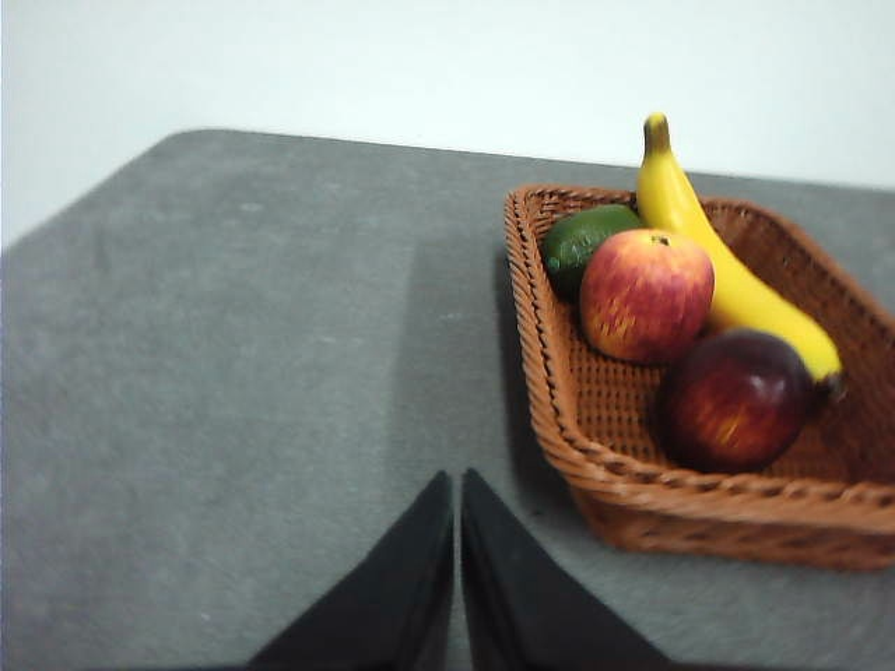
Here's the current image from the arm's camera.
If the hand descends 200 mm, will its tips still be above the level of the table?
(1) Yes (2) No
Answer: (2) No
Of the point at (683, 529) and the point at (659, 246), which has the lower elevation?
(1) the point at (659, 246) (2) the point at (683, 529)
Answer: (2) the point at (683, 529)
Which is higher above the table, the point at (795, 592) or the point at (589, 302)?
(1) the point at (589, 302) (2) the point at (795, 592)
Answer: (1) the point at (589, 302)
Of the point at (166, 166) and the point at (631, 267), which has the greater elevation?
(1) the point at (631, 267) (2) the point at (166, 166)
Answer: (1) the point at (631, 267)
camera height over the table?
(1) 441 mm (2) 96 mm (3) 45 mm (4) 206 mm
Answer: (4) 206 mm
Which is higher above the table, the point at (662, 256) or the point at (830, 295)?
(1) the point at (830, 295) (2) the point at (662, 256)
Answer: (2) the point at (662, 256)
